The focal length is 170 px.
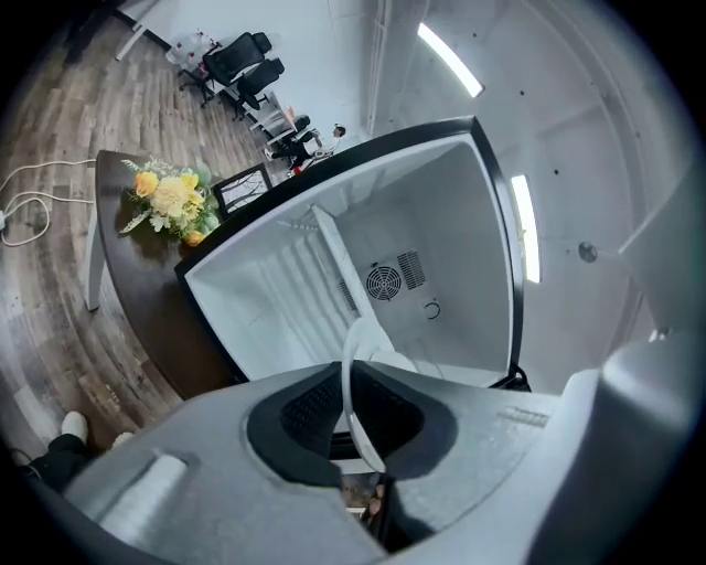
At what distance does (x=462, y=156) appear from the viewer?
0.15 metres

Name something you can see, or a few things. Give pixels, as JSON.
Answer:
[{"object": "plate", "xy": [348, 377]}]

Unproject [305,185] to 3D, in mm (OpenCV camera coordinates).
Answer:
(-47, -98, 155)

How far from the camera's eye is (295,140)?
3088 mm

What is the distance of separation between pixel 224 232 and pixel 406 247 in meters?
0.35

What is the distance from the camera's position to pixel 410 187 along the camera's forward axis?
27.9 centimetres

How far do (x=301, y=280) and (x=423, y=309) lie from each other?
31.6 cm

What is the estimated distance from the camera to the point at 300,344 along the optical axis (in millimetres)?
410

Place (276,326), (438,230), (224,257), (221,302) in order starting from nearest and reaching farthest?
(224,257), (221,302), (438,230), (276,326)

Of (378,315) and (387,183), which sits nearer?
(387,183)

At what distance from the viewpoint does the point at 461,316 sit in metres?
0.33

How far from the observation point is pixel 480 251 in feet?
0.66

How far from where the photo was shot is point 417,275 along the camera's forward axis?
385 millimetres

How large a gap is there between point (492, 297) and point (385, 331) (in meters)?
0.27

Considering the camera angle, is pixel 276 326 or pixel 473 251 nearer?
pixel 473 251

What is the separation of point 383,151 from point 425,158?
0.192 feet

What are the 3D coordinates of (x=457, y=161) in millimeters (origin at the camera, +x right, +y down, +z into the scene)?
(129, -144, 155)

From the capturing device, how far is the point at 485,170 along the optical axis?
138 millimetres
